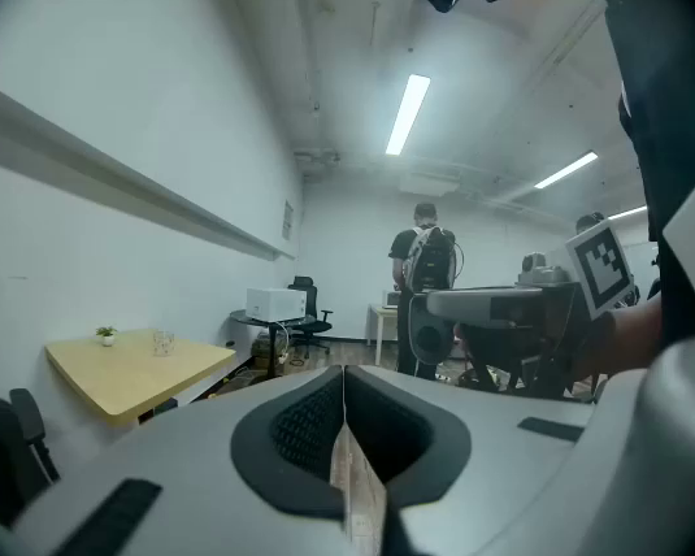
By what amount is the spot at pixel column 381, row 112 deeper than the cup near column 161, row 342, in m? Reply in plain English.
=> My estimate is 1.32 m.
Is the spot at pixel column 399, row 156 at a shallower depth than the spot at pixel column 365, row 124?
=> No
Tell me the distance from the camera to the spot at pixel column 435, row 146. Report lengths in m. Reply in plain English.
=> Maybe 2.36 m.
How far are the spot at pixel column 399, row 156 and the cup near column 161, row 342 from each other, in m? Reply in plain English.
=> Around 3.22 m, point to point.
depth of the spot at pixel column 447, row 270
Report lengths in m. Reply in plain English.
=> Close to 1.27 m.
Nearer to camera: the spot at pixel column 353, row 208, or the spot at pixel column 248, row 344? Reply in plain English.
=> the spot at pixel column 248, row 344
